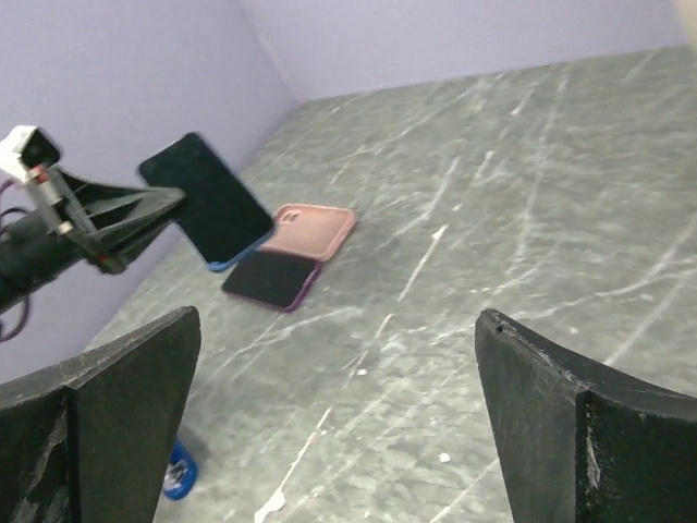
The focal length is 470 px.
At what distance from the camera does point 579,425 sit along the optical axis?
3.09 inches

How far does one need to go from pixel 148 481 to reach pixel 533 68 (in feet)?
2.074

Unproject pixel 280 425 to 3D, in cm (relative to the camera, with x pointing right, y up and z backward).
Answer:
(-6.2, -14.9, -43.0)

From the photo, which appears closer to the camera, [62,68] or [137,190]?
[137,190]

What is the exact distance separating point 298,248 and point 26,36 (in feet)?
1.610

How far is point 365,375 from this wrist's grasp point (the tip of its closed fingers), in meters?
0.280

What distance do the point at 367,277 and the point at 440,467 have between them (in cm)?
21.9

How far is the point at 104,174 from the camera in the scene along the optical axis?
2.454 ft

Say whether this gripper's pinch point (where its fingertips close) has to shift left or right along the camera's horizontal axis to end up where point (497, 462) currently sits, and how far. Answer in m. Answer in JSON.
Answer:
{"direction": "right", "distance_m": 0.102}

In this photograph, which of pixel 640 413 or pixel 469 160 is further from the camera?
pixel 469 160

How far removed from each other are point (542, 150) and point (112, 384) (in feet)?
1.584

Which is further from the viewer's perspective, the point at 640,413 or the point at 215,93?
the point at 215,93

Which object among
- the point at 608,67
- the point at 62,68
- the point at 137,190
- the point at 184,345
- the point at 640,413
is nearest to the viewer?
the point at 640,413

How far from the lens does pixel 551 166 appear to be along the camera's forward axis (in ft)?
1.525

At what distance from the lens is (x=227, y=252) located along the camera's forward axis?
1.337ft

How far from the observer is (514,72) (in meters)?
0.609

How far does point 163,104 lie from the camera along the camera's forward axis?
795 mm

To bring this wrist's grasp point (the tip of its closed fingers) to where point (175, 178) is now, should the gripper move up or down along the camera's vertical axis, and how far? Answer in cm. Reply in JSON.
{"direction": "up", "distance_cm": 9.5}

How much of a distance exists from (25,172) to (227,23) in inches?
21.92

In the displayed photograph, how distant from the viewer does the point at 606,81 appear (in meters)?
0.503

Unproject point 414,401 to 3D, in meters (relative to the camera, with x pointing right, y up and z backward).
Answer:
(0.052, -0.111, -0.374)

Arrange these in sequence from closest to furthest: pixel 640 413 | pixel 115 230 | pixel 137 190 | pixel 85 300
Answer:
pixel 640 413
pixel 115 230
pixel 137 190
pixel 85 300

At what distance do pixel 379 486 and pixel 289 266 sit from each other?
0.297m

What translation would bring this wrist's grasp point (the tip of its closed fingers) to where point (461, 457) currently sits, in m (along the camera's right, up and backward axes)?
(0.082, -0.118, -0.177)

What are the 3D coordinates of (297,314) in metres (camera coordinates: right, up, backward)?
(-0.055, -0.058, -0.521)

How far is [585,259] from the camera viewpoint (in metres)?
0.376

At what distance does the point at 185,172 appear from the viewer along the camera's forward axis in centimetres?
43.9
